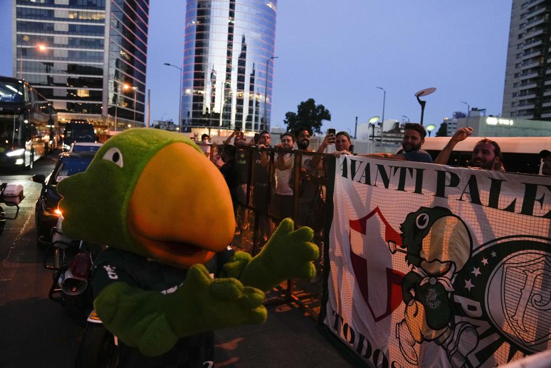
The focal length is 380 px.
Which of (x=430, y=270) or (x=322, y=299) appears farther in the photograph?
(x=322, y=299)

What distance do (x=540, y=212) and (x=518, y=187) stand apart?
21cm

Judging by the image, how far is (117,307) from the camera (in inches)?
63.2

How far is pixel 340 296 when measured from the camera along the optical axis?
407 centimetres

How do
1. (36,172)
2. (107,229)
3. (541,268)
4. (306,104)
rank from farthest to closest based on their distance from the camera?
(306,104), (36,172), (541,268), (107,229)

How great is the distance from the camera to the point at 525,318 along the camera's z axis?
7.88 feet

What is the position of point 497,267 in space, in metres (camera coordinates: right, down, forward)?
(1.48, 0.56, 2.57)

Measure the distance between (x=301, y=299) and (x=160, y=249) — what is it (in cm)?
374

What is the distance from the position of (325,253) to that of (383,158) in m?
1.34

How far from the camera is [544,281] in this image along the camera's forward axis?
2.32 metres

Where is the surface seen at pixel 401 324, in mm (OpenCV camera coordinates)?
(1054, 1171, 3219)

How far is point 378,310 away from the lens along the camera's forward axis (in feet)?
11.4

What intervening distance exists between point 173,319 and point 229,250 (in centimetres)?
90

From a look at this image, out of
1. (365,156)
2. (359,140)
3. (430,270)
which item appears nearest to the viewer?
(430,270)

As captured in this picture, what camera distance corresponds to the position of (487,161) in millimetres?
4398

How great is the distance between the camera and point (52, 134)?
112 feet

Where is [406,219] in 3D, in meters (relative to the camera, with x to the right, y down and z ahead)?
(1.10, 0.29, 3.21)

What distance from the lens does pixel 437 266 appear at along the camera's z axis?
9.61 ft

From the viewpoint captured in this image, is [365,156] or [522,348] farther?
[365,156]

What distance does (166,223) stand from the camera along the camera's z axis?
70.3 inches

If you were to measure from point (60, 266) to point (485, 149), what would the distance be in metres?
5.76

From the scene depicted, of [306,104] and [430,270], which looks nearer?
[430,270]

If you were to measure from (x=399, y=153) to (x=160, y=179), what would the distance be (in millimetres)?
4538
